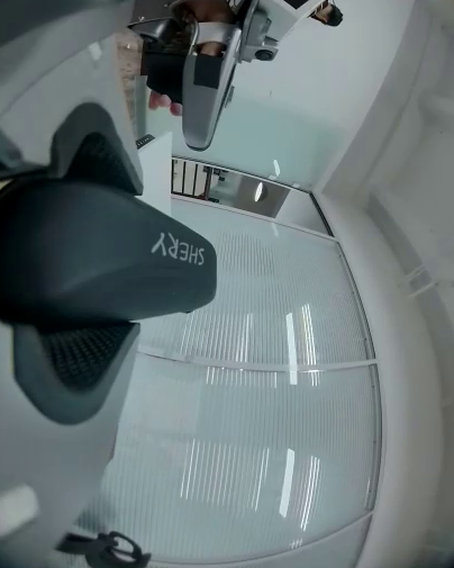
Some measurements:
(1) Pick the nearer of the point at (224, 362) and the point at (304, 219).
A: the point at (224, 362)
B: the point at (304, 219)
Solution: A: the point at (224, 362)
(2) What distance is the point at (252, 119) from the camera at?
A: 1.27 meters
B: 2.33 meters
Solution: A: 1.27 meters
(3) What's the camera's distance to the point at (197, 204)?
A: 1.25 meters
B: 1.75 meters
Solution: A: 1.25 meters
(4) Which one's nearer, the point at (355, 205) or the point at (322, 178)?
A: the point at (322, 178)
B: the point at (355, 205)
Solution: A: the point at (322, 178)
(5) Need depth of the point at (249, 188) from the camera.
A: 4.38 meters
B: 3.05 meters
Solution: B: 3.05 meters
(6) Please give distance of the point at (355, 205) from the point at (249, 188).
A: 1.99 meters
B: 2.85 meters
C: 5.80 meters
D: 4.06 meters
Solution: A: 1.99 meters
